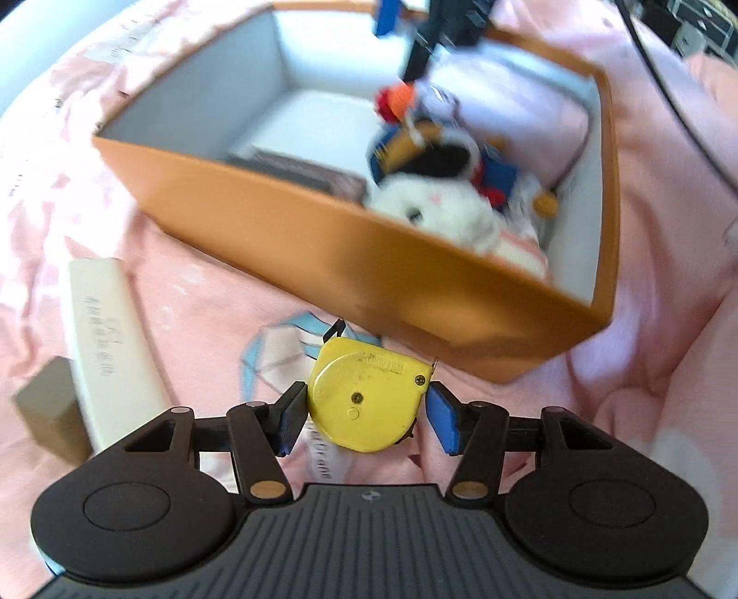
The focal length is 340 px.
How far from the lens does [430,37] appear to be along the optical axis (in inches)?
6.18

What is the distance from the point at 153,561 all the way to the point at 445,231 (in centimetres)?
16.3

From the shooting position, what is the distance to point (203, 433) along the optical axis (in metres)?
0.09

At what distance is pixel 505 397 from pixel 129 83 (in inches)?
23.90

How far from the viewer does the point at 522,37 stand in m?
0.17

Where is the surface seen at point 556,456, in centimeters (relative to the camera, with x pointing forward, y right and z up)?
(6.6, 4.3, -3.4)

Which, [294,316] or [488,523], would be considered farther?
[294,316]

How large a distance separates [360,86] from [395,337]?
244 millimetres

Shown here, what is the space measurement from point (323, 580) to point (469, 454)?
4.7 cm

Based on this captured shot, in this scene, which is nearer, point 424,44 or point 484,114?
point 424,44

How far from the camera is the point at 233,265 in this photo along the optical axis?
223 millimetres

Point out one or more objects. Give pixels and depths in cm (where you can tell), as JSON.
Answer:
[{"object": "white case", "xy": [110, 349]}, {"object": "pink bedsheet", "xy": [193, 295], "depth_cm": 21.1}, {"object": "yellow tape measure", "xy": [369, 401], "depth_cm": 13.3}, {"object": "orange box", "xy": [322, 249]}]

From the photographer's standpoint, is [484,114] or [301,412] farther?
[484,114]

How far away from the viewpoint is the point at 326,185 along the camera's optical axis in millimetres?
184

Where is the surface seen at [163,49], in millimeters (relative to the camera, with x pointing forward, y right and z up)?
(372, -346, 436)

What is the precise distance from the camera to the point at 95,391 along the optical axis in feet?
0.51

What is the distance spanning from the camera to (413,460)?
0.18 m

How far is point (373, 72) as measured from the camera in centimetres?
25.9
